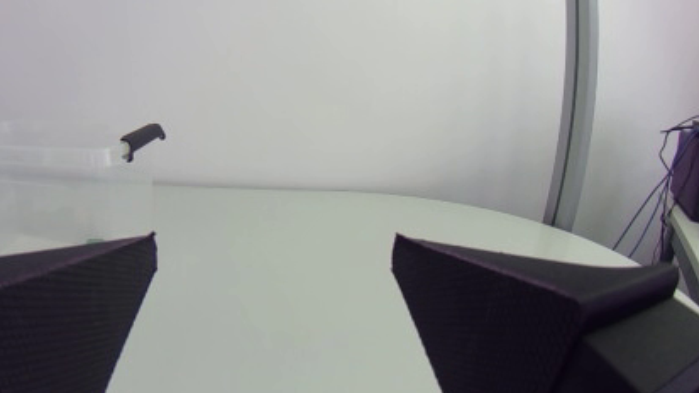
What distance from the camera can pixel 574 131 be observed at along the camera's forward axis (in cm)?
63.7

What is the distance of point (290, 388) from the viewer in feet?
0.970

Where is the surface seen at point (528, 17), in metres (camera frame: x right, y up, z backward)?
(0.453, 0.404, -0.787)

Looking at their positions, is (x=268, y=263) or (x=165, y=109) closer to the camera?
(x=268, y=263)

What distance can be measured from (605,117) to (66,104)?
1.380 meters

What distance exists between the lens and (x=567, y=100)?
63.8cm

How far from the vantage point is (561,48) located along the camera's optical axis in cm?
82.7

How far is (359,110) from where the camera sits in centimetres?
78.9

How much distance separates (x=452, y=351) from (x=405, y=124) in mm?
769

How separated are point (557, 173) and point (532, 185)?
0.825 feet

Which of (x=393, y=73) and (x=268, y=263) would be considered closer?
(x=268, y=263)

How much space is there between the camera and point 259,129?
0.764m

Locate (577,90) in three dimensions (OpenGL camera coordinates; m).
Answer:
(0.439, 0.177, -0.614)

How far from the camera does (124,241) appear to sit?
80 millimetres

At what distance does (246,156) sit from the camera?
2.554 feet

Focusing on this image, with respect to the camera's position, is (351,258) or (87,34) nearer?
(351,258)

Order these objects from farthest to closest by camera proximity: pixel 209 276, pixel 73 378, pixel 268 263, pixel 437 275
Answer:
pixel 268 263
pixel 209 276
pixel 437 275
pixel 73 378

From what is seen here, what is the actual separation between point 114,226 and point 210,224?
258 mm

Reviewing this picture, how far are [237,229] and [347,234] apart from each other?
17.3 cm

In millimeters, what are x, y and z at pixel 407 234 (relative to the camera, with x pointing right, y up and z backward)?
(95, -63, -628)

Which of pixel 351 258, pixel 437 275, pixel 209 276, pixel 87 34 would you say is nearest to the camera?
pixel 437 275

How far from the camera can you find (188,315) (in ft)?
1.205

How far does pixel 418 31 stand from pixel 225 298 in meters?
0.644
